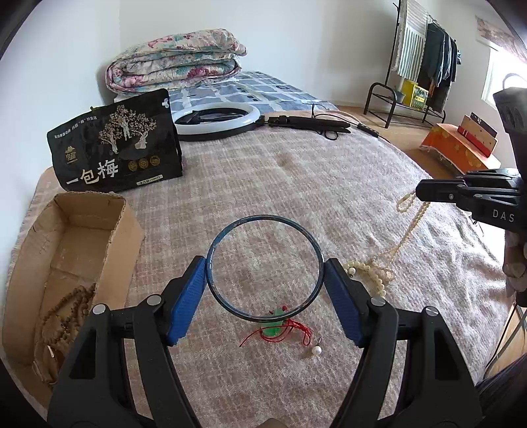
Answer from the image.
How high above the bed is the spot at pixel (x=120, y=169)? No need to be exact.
4 cm
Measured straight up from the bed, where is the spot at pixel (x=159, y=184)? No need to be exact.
0 cm
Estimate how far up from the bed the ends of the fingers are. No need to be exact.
8 cm
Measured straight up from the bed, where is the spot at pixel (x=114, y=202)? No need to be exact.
6 cm
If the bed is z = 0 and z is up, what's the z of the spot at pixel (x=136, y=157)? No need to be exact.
5 cm
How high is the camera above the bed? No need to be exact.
19 cm
